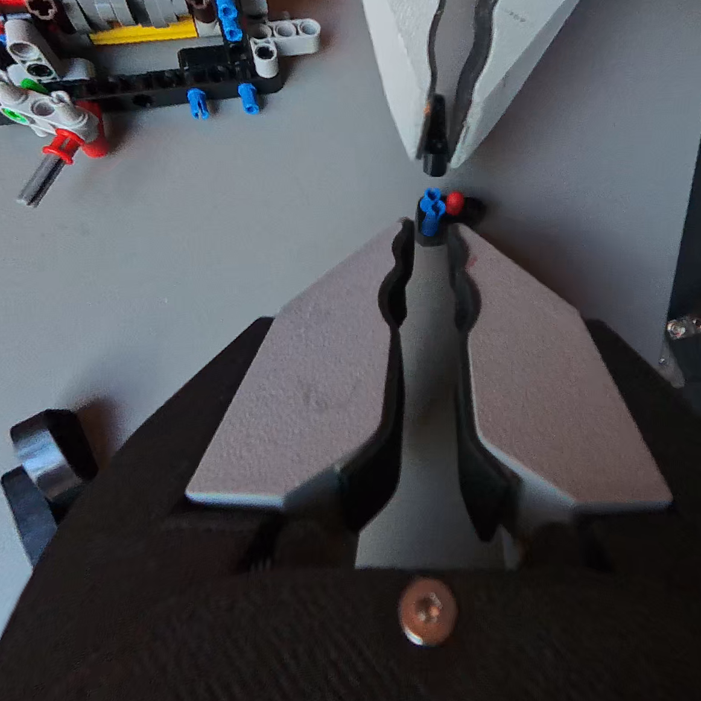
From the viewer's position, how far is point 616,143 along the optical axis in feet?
0.532

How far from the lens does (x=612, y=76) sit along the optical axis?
166 mm

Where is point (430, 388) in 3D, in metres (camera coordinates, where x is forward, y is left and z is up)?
(0.152, -0.026, -0.011)

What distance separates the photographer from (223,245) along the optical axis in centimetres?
15.8

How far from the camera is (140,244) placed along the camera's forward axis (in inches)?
6.24

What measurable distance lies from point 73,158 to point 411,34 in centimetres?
11.4

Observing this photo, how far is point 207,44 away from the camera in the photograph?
16.8 cm

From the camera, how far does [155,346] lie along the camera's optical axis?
6.07 inches

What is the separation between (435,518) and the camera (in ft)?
0.482

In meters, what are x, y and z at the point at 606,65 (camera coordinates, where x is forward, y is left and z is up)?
(0.167, -0.103, 0.115)

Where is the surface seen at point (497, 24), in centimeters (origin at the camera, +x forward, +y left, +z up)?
(10.3, -3.5, 7.9)

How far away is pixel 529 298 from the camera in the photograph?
95 mm

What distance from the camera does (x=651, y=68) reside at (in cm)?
16.7
